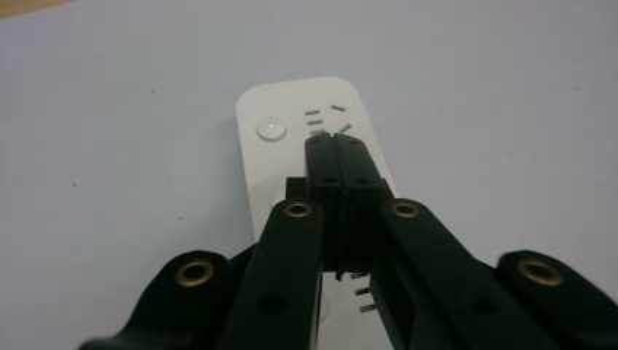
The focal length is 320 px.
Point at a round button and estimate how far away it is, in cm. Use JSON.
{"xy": [271, 126], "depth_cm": 15.8}
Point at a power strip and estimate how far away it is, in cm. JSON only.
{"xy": [289, 111], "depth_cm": 16.5}
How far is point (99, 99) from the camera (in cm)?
20.4
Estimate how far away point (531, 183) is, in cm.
18.7
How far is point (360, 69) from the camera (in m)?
0.229
